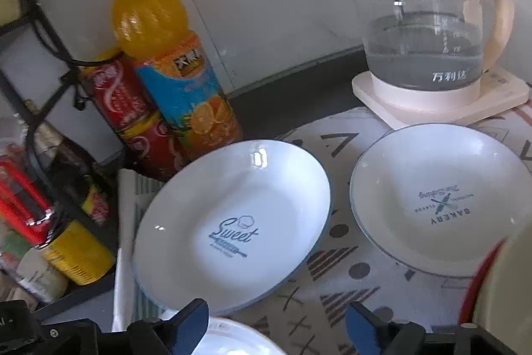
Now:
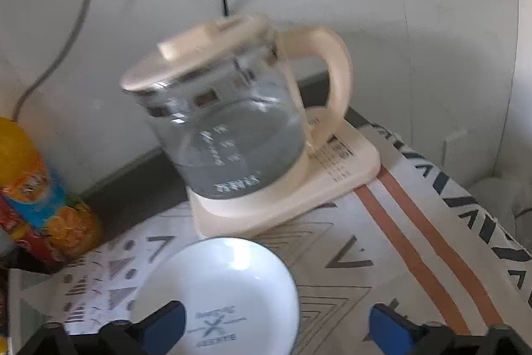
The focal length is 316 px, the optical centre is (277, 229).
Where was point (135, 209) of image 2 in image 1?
[289, 115]
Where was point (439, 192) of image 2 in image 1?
out of view
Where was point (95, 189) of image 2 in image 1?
[236, 95]
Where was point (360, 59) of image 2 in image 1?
hidden
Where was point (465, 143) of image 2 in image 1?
out of view
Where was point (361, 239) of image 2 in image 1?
out of view
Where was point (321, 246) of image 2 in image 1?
[508, 144]
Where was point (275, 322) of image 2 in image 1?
[498, 197]
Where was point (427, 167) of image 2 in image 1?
out of view
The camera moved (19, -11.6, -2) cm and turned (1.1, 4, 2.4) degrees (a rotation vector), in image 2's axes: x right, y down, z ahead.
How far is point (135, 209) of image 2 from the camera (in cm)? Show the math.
Same point in image 1: (289, 115)
Lens distortion: too large to triangulate
Depth by eye ~ 42.8 cm
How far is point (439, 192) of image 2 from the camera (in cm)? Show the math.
Same point in image 1: out of view, so can't triangulate
Depth by eye ~ 31.1 cm
